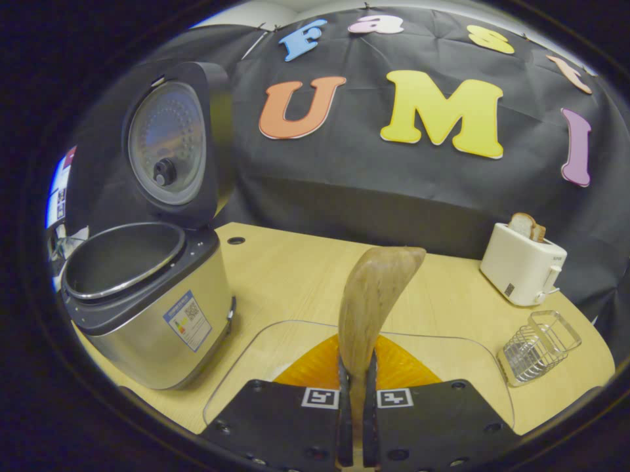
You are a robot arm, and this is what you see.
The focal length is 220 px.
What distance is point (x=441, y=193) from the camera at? 21.1 inches
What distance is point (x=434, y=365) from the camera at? 8.1 inches
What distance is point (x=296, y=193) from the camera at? 29.9 inches
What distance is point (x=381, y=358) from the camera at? 3.8 inches
